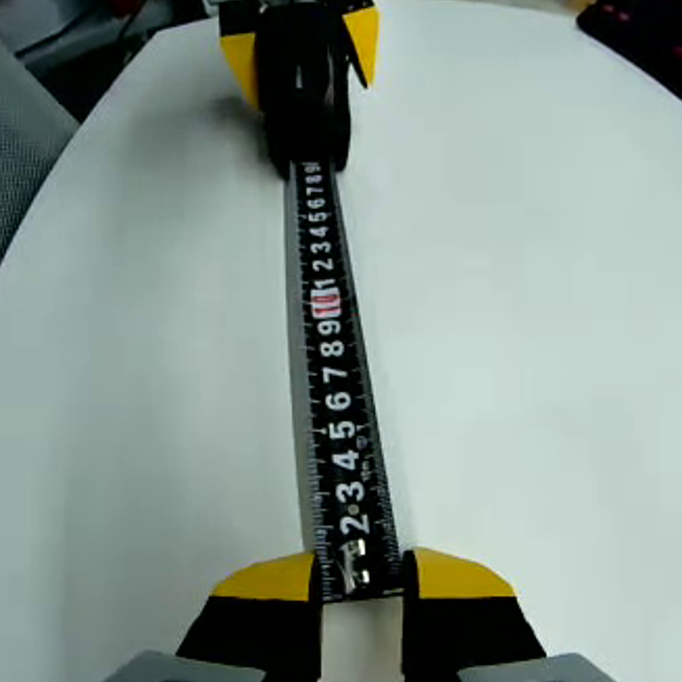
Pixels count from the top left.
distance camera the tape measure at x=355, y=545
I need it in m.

0.117 metres.

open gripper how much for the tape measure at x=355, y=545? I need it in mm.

26 millimetres.

